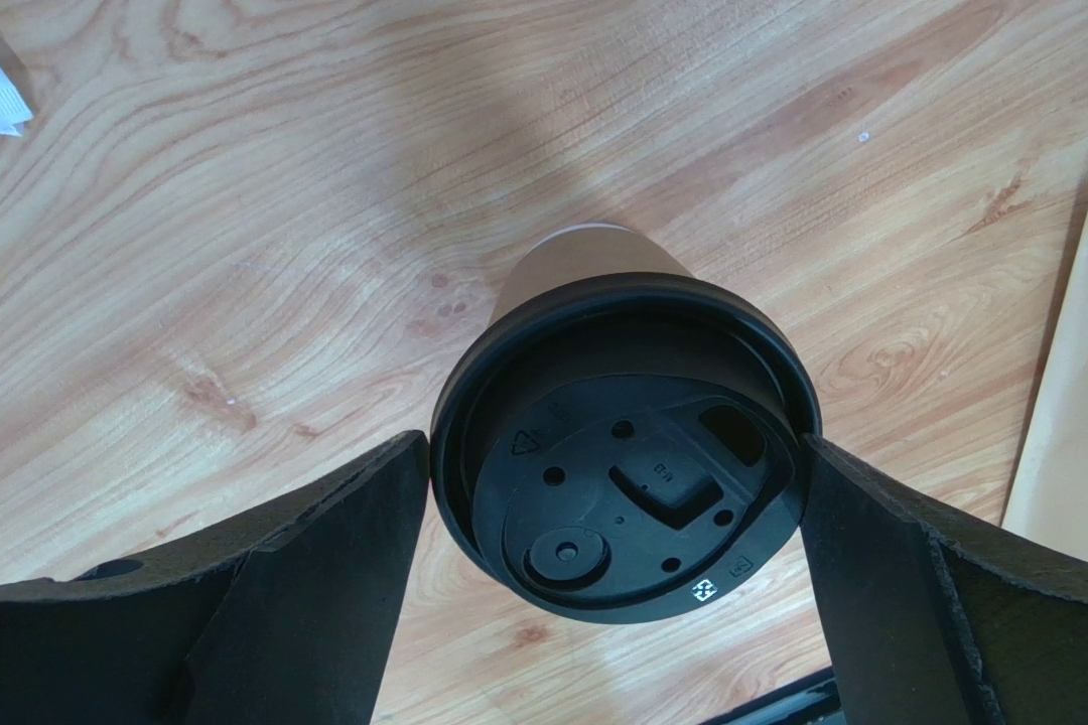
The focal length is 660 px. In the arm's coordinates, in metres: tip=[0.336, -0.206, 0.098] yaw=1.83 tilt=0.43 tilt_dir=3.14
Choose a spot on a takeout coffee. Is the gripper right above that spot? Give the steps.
Takeout coffee: pixel (622, 468)
Spot straight below the gripper: (610, 451)
Offset right in the picture ≈ 0.001 m
Offset up in the picture ≈ 0.006 m (measured in the arm's xy plane; from this camera angle, the point appears below the landing spot)
Picture right, in the arm's axes = (cos(yaw), sin(yaw)) = (cos(1.83), sin(1.83)) = (-0.256, 0.967)
Picture up, in the arm's axes = (-sin(yaw), cos(yaw)) = (-0.967, -0.256)
Move = offset right * picture right + offset up * picture up = 0.001 * (-0.256, 0.967) + 0.006 * (-0.967, -0.256) = (-0.006, -0.001) m
Goal = tip + move = (0.336, -0.206) + (-0.006, -0.001) = (0.330, -0.207) m
Distance to move = sqrt((-0.006)^2 + (-0.001)^2) = 0.006 m
Lined up (within 0.02 m)? 0.006 < 0.02, so yes
